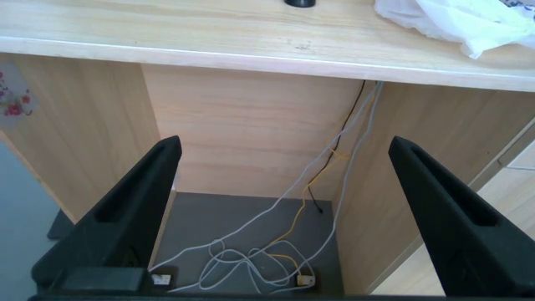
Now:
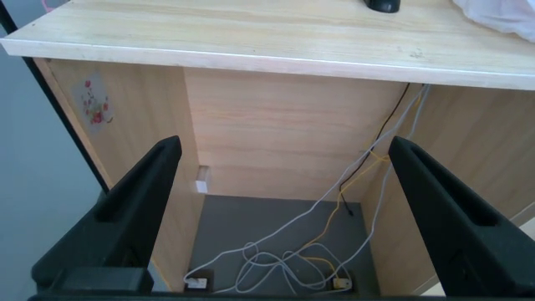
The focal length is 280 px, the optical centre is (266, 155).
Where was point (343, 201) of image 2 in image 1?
[311, 198]
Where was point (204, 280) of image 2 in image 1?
[167, 276]
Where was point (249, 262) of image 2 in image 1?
[214, 259]
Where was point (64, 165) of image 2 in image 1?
hidden
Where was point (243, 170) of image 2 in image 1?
[211, 167]
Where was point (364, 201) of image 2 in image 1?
[335, 199]
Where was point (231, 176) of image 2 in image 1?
[199, 173]
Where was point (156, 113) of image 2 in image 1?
[102, 108]
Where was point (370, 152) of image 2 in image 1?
[331, 149]
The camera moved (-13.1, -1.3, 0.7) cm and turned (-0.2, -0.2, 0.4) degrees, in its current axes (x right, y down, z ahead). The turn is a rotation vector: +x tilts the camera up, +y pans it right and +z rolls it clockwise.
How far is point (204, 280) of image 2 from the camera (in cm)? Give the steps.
Same point in image 1: (167, 276)
Lens distortion: small
With the camera's turn undone = (167, 276) rotated by (0.2, 0.2, -0.4) degrees = (169, 275)
Disparity in x = 169 - 204 = -35 px
Pixels from centre = 169 - 266 = -97 px
Depth = (focal length * move right - pixels from centre * move ahead) / disparity = (280 * (-13.1) - (-97) * 0.7) / (-35) = (-3668 - (-67.9)) / (-35) = -3600.1 / (-35) = 102.9 cm
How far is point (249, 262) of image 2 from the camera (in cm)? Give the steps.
Same point in image 1: (214, 259)
Lens distortion: small
With the camera's turn undone = (214, 259) rotated by (0.2, 0.2, -0.4) degrees = (216, 258)
Disparity in x = 216 - 249 = -33 px
Pixels from centre = 216 - 266 = -50 px
Depth = (focal length * move right - pixels from centre * move ahead) / disparity = (280 * (-13.1) - (-50) * 0.7) / (-33) = (-3668 - (-35)) / (-33) = -3633 / (-33) = 110.1 cm
